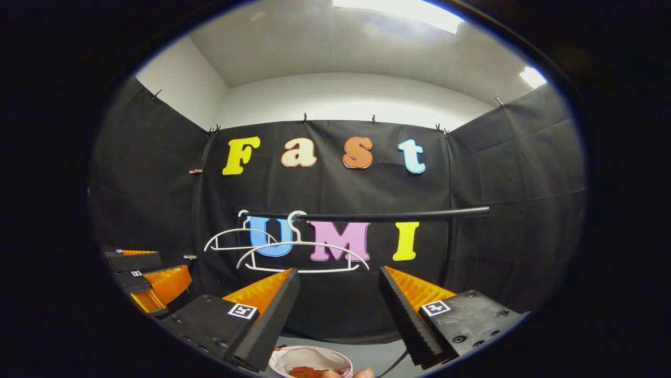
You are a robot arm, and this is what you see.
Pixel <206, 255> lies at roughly 830 mm from the camera.
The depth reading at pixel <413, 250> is 964 mm.
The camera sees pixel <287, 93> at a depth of 1572 mm.
